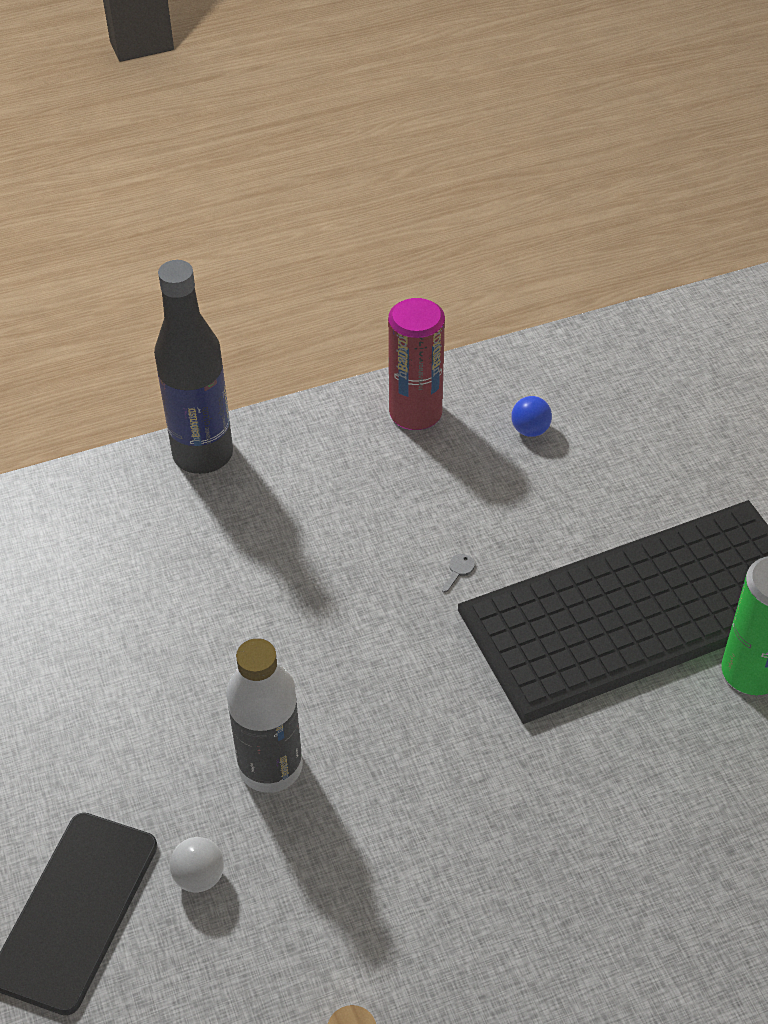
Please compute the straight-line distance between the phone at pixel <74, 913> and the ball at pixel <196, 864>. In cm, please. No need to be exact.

It comes to 10 centimetres.

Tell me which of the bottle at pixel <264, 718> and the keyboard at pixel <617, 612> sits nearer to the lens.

That's the bottle.

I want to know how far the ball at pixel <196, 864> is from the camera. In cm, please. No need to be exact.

Its depth is about 117 centimetres.

